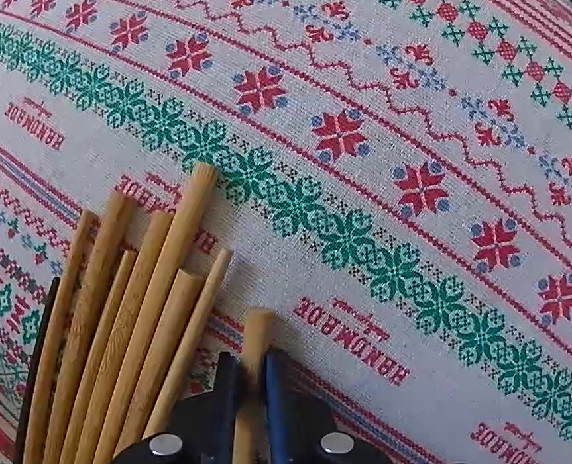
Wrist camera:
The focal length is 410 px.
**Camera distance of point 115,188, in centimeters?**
12.7 cm

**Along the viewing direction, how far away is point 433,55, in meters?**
0.113 m

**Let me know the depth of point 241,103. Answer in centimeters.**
12.2 cm

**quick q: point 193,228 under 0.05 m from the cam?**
no

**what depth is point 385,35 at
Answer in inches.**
4.5 in

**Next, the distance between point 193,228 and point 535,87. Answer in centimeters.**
11.8 cm

